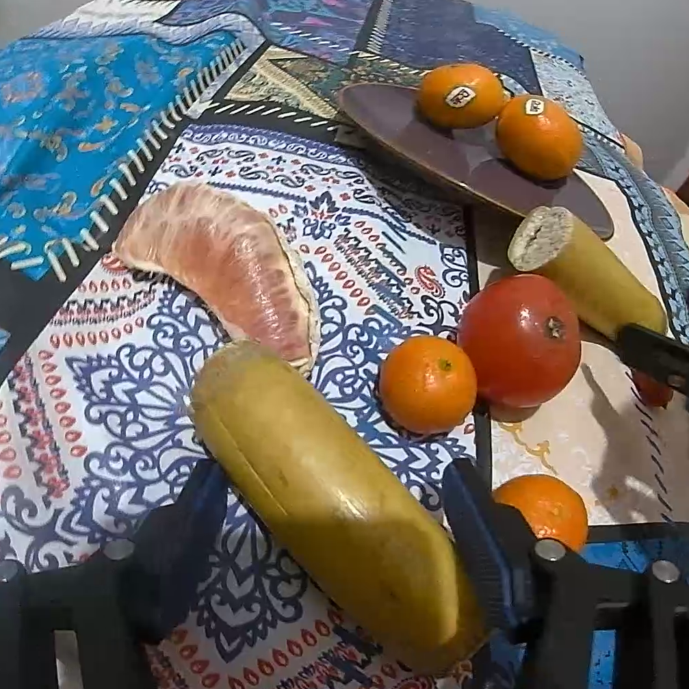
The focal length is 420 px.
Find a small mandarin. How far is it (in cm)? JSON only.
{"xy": [428, 383], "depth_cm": 13.1}
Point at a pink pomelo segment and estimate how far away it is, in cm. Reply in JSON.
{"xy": [233, 274], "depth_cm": 14.8}
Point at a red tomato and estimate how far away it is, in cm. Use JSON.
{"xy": [521, 342], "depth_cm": 13.1}
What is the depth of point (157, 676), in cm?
7.9
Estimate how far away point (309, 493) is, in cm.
9.8
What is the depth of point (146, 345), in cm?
14.1
